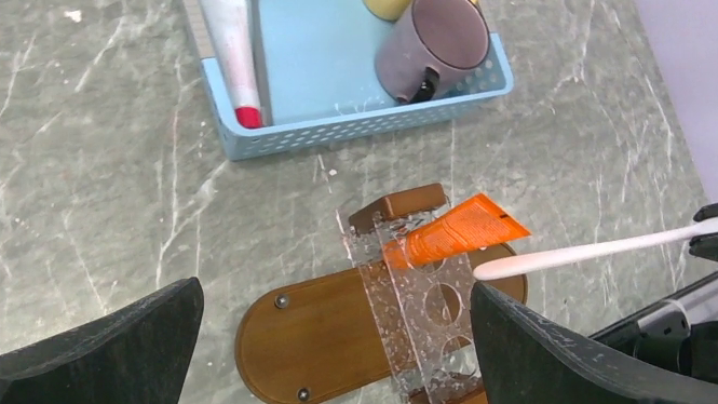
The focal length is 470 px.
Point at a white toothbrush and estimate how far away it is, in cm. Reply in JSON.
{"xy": [706, 227], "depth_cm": 20.4}
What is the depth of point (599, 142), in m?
0.628
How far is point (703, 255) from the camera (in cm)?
21.0
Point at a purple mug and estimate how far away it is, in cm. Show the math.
Location: (433, 50)
Edge pixels: (396, 22), (467, 75)
Size in the image = √((467 - 396)² + (75 - 22)²) = 89 px
Real size ≈ 8.4 cm
Distance from the camera = focal length · real size / size in the image = 470 · 8.4 / 89 = 44.4 cm
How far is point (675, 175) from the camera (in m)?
0.681
